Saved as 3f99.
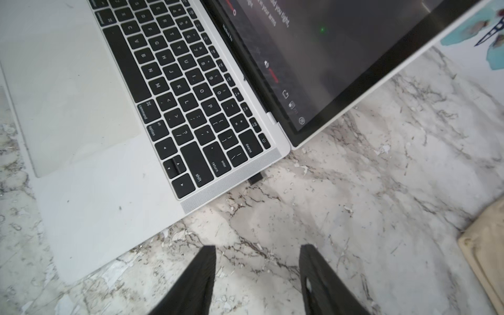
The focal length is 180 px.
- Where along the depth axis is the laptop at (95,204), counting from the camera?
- 5.7in
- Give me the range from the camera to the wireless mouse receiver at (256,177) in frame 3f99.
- 6.8in
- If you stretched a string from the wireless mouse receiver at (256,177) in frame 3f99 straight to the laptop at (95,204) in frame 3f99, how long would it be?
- 5.4in
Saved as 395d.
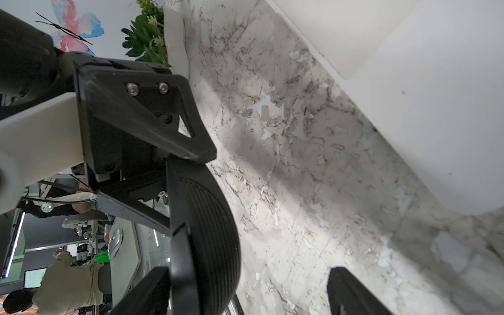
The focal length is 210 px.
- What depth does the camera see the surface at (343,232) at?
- 5.4in
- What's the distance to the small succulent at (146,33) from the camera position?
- 13.3in
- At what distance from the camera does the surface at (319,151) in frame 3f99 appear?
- 7.8in
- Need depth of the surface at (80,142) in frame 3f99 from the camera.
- 6.2in
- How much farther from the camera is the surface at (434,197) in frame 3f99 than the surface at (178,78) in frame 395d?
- 2.3in
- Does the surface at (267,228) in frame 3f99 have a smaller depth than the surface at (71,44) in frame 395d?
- Yes
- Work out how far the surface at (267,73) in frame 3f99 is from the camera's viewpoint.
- 7.0in
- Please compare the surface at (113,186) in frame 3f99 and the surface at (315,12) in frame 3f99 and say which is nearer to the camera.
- The surface at (315,12) in frame 3f99
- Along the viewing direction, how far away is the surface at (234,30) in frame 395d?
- 9.7in
